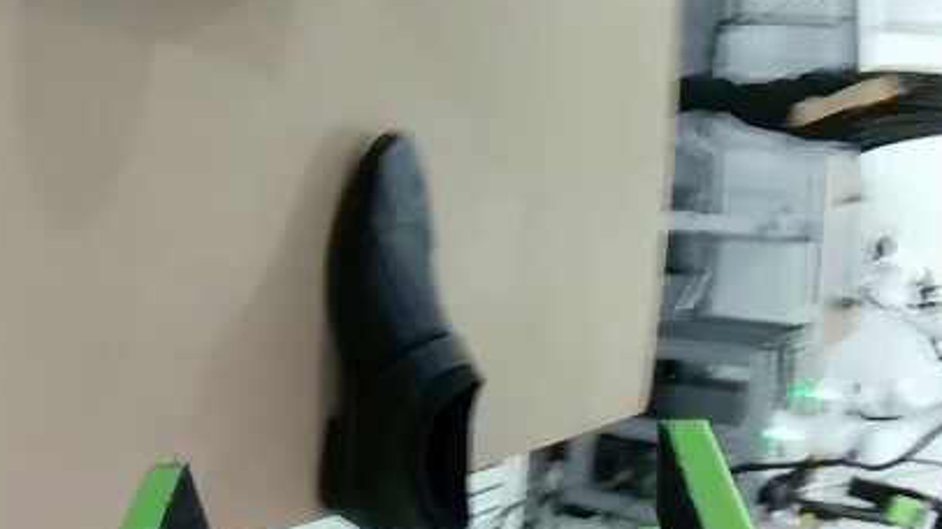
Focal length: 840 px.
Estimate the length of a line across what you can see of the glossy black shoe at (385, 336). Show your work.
Actual size ~ 8.4 cm
Edges: (336, 335), (459, 340)
Size in the image = sqrt((459 - 336)**2 + (340 - 335)**2) = 123 px
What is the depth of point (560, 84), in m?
0.796
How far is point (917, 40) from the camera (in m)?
3.591
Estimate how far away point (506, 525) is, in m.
1.058
